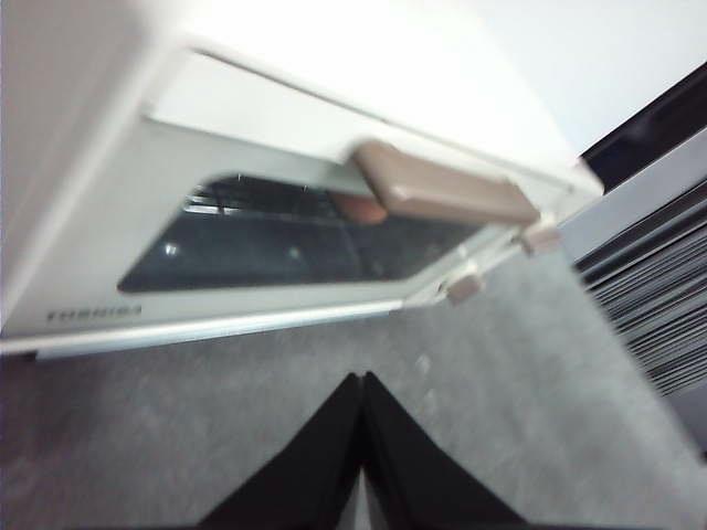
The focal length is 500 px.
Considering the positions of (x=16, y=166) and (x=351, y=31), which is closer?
(x=16, y=166)

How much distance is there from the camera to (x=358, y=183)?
213mm

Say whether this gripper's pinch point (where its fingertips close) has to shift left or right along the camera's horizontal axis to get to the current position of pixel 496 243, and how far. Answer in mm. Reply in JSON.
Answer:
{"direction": "right", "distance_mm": 103}

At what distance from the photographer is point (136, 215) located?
6.80 inches

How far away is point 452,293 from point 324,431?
1.167 feet

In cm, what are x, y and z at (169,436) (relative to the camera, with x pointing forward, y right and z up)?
(27.4, -10.4, -9.3)

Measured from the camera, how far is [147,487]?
0.253 metres

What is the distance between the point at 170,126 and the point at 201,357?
20.4 cm

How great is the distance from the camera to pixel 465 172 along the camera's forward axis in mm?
232

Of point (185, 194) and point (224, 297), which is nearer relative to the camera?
point (185, 194)

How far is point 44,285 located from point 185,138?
0.304 ft

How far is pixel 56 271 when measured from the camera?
185mm

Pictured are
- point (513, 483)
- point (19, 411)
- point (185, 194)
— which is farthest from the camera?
point (513, 483)

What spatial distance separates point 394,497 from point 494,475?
0.422 m

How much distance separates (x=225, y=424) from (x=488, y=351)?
34.8 centimetres

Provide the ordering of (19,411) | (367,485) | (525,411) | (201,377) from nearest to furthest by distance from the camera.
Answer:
(367,485) < (19,411) < (201,377) < (525,411)

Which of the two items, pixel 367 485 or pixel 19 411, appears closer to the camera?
pixel 367 485

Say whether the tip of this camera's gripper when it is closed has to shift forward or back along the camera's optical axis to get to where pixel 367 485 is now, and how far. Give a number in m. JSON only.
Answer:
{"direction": "forward", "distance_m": 0.026}

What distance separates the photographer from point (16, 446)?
0.737 feet

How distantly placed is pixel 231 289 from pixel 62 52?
14.7 centimetres

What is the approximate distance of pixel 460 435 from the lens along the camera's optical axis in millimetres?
446

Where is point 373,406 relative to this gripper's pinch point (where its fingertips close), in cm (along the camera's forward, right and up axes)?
(-2.4, 0.1, 0.2)

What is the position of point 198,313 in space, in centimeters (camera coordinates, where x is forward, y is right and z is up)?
(27.5, -8.9, -2.6)

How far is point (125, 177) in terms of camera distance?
15.2cm

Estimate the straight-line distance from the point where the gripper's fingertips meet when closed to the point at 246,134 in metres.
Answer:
0.084

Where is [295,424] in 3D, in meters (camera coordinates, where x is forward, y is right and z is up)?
(0.333, -0.044, -0.106)

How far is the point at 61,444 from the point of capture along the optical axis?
23.7cm
